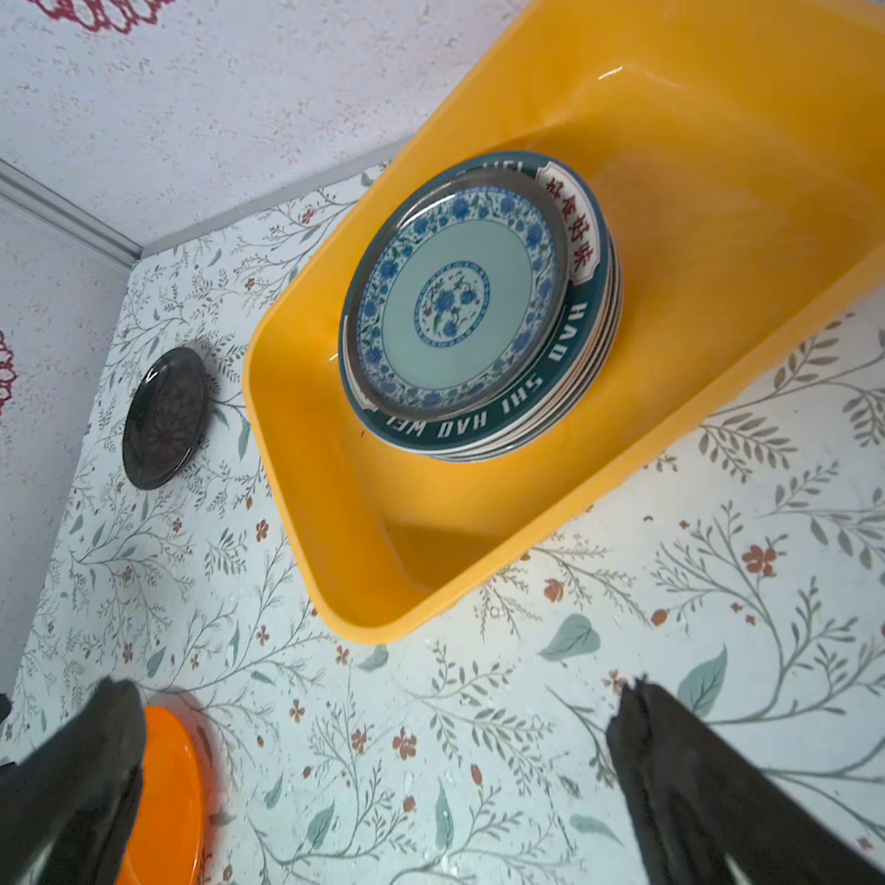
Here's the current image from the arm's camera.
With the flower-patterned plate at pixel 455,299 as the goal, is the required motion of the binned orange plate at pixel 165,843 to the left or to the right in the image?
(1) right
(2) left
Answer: (1)
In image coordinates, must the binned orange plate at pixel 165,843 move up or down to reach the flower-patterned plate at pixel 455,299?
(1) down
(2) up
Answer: (2)
